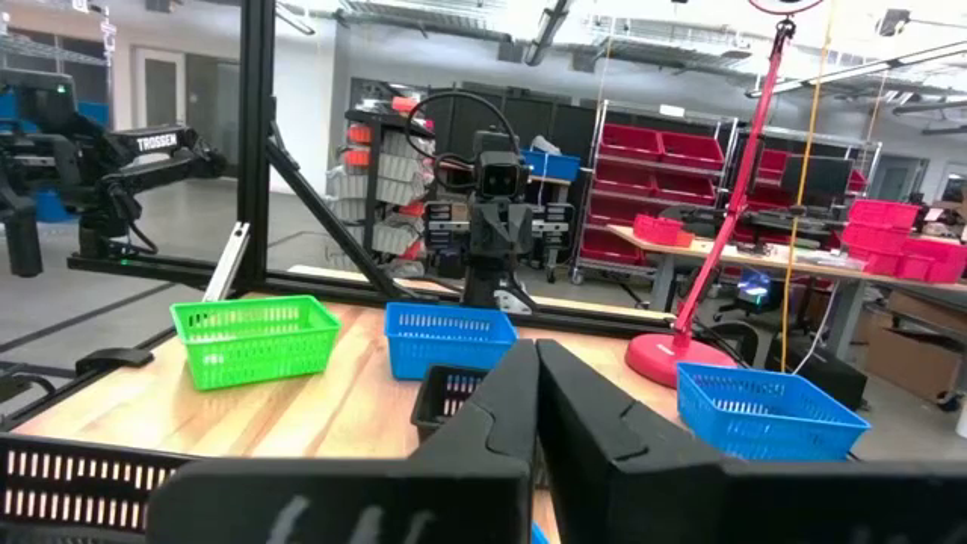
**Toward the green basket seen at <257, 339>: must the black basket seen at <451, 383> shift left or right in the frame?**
left

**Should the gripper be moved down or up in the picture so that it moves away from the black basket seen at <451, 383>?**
up

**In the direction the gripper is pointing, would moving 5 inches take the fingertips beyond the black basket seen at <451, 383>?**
no

